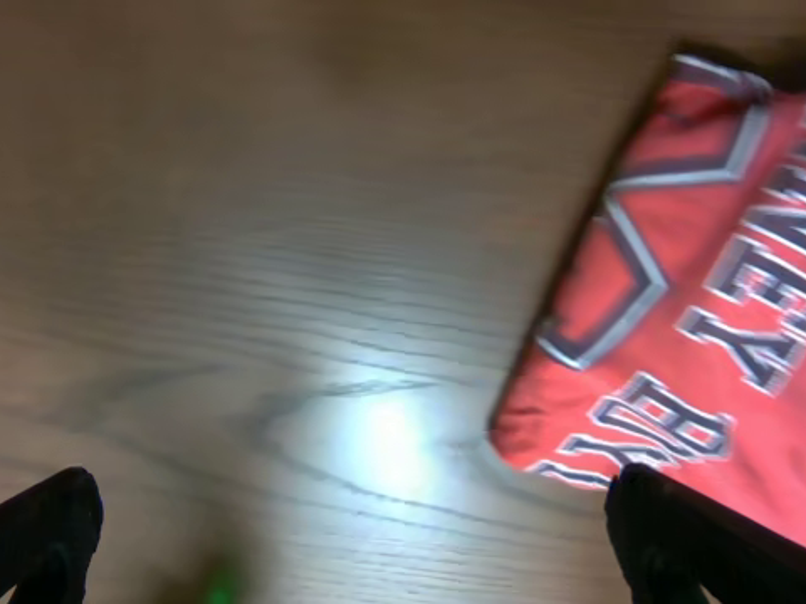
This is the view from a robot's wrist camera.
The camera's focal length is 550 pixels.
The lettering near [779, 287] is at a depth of 7.5 in.
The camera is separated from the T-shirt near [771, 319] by 7.7 in.
